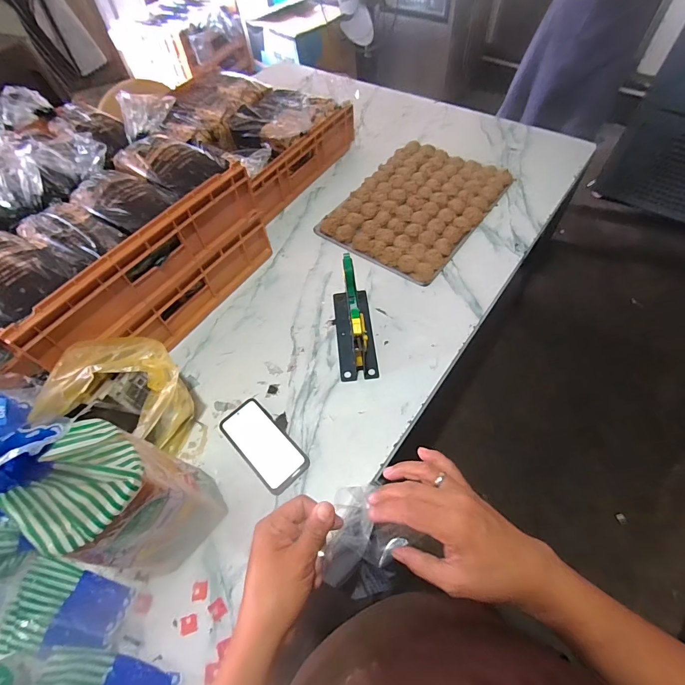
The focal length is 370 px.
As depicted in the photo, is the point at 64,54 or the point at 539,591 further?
the point at 64,54

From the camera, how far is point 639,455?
4.442 feet

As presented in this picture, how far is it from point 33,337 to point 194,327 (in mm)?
301

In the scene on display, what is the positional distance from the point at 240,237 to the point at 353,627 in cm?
71.0

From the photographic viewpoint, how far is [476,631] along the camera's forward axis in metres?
0.278

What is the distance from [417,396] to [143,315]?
0.532 m

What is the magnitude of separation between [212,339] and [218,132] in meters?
0.653

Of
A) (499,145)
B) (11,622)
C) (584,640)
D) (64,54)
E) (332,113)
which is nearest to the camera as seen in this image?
(584,640)

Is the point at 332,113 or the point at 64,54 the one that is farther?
the point at 64,54

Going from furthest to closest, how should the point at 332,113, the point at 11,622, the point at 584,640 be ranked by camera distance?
1. the point at 332,113
2. the point at 11,622
3. the point at 584,640

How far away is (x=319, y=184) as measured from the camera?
1.062 metres

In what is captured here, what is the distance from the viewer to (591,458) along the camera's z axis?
141.9cm

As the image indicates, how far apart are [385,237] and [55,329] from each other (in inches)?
26.90

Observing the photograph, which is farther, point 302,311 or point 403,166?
point 403,166

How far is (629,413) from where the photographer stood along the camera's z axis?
1.433 metres

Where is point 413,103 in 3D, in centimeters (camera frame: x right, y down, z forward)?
(23.7, -79.6, 124.4)

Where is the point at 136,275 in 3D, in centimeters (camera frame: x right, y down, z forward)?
(-35.9, -11.7, 65.0)

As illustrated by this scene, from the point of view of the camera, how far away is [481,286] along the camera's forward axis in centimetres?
81.1

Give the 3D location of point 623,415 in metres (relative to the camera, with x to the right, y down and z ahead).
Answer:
(1.078, 0.281, 1.434)

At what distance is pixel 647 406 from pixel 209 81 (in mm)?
1930

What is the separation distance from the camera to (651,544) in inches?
48.12

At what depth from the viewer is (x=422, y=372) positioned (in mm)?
716

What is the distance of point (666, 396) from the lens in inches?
55.70
